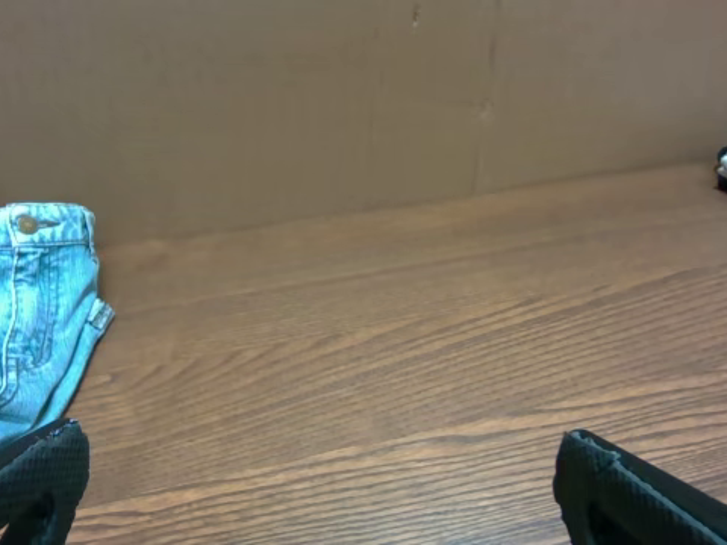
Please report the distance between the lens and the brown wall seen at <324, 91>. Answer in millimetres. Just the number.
549
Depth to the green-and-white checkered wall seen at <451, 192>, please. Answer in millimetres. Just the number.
Green-and-white checkered wall not found
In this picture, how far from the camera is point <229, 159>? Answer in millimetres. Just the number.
557
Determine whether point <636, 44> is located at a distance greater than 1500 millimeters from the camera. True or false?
False
